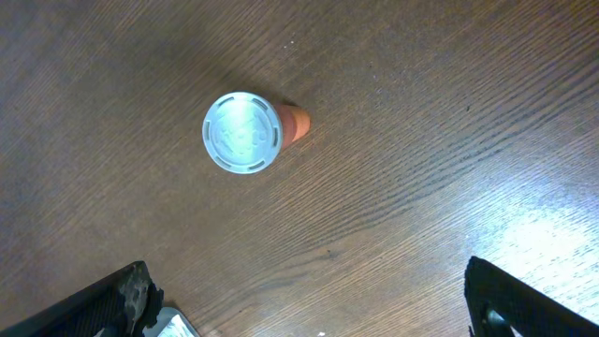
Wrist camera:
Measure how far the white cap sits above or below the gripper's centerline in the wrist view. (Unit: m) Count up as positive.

0.033

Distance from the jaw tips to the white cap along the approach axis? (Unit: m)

0.050

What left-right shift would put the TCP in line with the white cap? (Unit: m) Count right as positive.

-0.023

